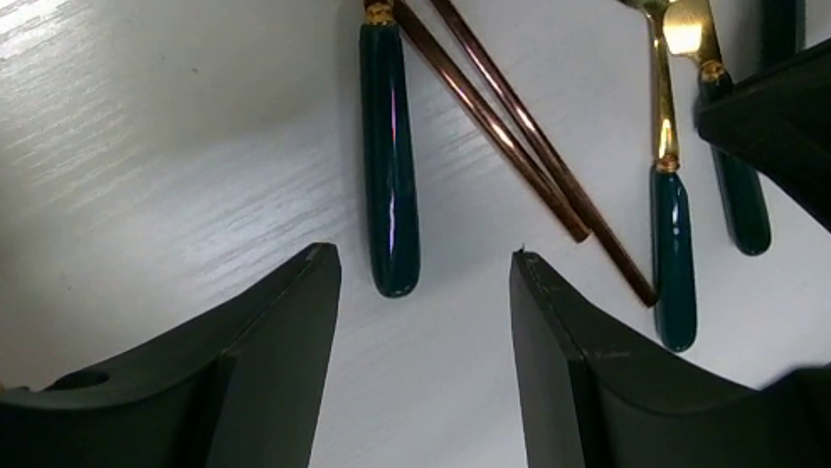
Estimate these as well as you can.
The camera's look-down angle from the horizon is 58°.
